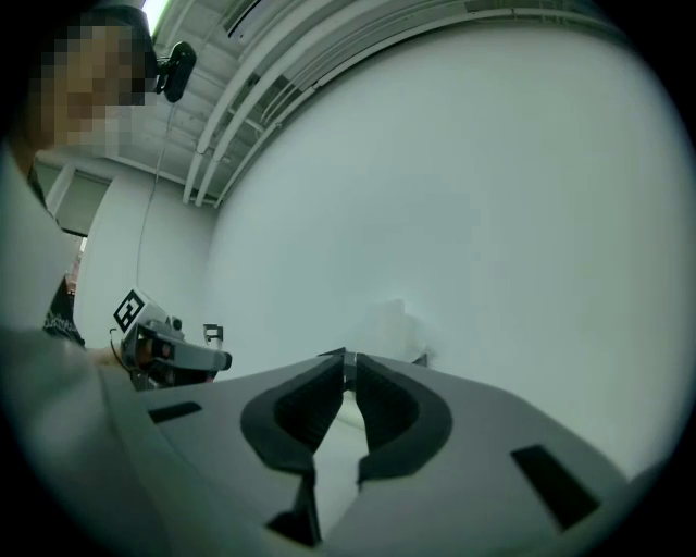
The camera sees pixel x=427, y=231 at a depth of 11.1 inches.
The estimated distance from pixel x=209, y=346 to pixel x=432, y=203 is 70.0 inches.
The z-distance from the camera to pixel x=321, y=174 is 20.3 inches.
The range offset of pixel x=209, y=346 beyond pixel x=432, y=203 is 32.8 inches.
